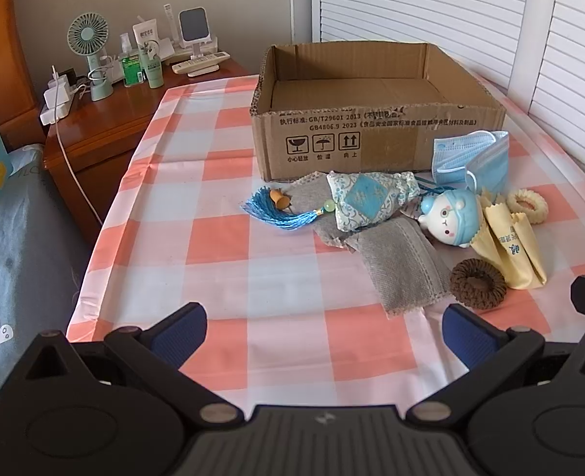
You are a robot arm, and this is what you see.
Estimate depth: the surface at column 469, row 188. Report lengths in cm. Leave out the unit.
29.3
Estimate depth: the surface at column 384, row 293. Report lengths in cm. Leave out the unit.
24.9
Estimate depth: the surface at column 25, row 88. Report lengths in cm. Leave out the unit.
60.2
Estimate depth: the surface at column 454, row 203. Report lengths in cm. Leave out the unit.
26.2
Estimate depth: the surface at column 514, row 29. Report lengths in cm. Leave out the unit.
45.5
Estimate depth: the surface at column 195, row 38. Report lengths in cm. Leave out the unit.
72.0
